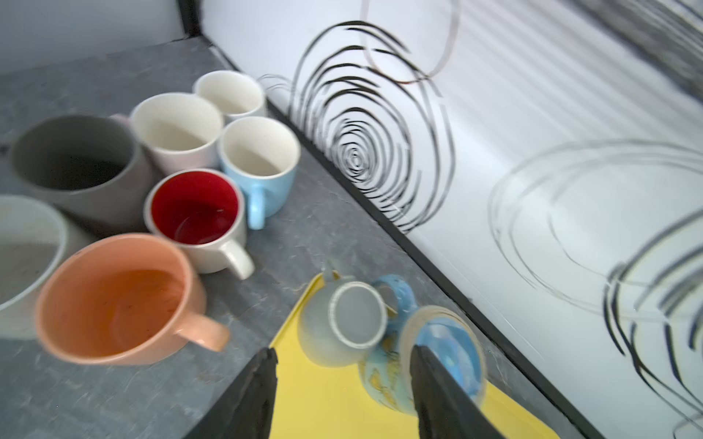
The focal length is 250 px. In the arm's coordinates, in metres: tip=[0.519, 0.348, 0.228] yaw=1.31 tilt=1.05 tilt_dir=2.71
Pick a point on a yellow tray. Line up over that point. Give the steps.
Yellow tray: pixel (326, 406)
Where the gripper would land: (284, 375)
Offset right in the image: about 0.047 m
Offset up in the image: about -0.027 m
Image right, in the arm's axes = (cos(yaw), sin(yaw)) = (cos(1.31), sin(1.31)) = (0.258, 0.966)
Image up, in the arm's axes = (-sin(yaw), cos(yaw)) = (-0.966, 0.258)
Move = offset right * image right + offset up * image up = 0.047 * (0.258, 0.966) + (-0.027) * (-0.966, 0.258) = (0.038, 0.038) m
Goal = tip + move = (0.519, 0.348) + (0.038, 0.038) = (0.557, 0.386) m
Distance to move = sqrt(0.038^2 + 0.038^2) = 0.054 m
Lined up already (within 0.02 m)? 0.054 >= 0.02, so no
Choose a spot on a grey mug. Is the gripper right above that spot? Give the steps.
Grey mug: pixel (79, 162)
Where the gripper would land: (284, 375)
Offset right in the image: about -0.218 m
Offset up in the image: about 0.159 m
Image right, in the arm's axes = (cos(yaw), sin(yaw)) = (cos(1.31), sin(1.31)) = (0.258, 0.966)
Image up, in the arm's axes = (-sin(yaw), cos(yaw)) = (-0.966, 0.258)
Move = offset right * image right + offset up * image up = -0.218 * (0.258, 0.966) + 0.159 * (-0.966, 0.258) = (-0.210, -0.170) m
Goal = tip + move = (0.519, 0.348) + (-0.210, -0.170) = (0.309, 0.178) m
Distance to move = sqrt((-0.210)^2 + (-0.170)^2) = 0.270 m
Lined up (within 0.02 m)? 0.270 >= 0.02, so no
